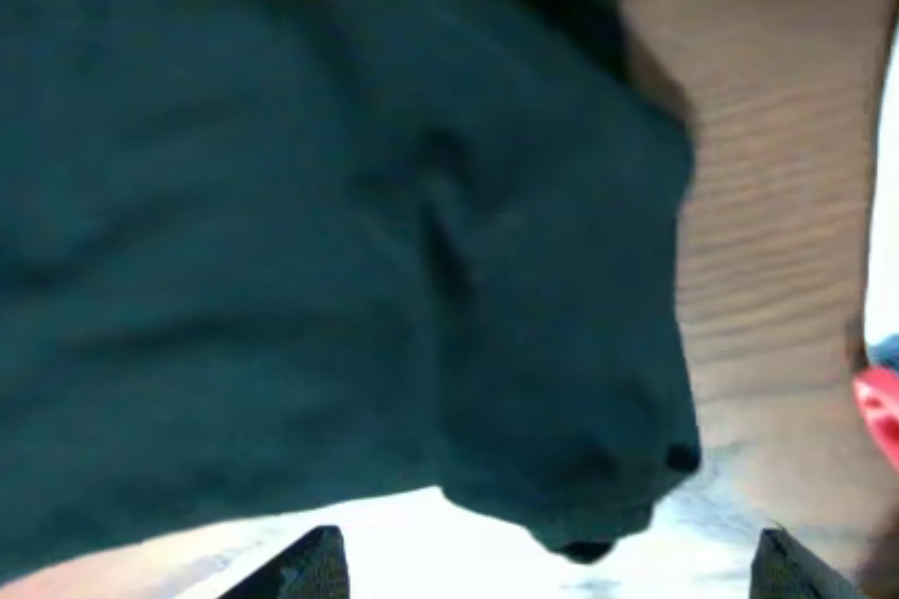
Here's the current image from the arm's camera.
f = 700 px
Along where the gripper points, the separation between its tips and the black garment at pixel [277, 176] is 139 millimetres.
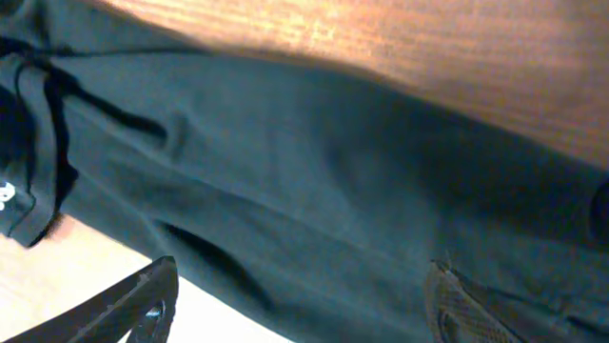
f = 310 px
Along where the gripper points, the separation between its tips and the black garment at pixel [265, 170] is 97 millimetres.
